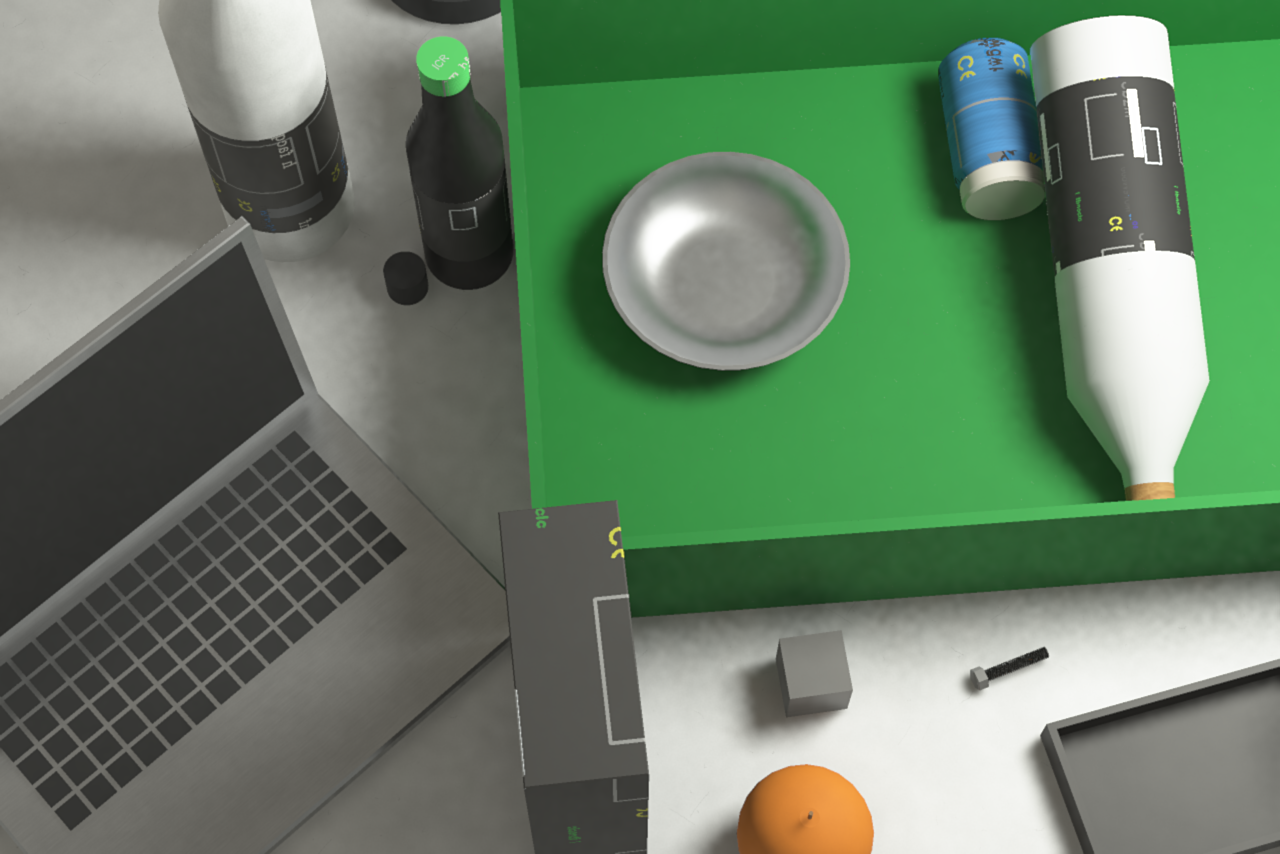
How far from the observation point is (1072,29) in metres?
1.413

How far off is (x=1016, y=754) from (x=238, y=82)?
2.016 ft

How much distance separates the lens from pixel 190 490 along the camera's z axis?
1406mm

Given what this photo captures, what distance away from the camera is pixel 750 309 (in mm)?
1469

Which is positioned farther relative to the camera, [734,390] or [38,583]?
[734,390]

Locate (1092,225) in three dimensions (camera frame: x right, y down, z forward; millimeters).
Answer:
(283, -126, 1388)

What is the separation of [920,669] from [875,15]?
44.5 cm

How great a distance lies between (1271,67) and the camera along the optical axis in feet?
5.092

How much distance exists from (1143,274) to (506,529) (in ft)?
1.491

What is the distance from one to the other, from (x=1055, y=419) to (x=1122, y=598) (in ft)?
0.415

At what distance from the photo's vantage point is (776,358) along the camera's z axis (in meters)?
1.419

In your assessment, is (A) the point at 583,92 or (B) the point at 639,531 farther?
(A) the point at 583,92

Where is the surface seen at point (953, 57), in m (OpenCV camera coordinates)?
(0.211, -0.249, 1.495)

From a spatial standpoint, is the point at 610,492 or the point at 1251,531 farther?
the point at 610,492

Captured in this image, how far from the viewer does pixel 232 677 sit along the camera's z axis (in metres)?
1.358

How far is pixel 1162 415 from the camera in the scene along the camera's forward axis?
136.8 centimetres

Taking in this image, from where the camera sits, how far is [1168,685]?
1.371 m

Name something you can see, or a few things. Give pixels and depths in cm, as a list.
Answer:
- bolt (1006, 667): 136.6 cm
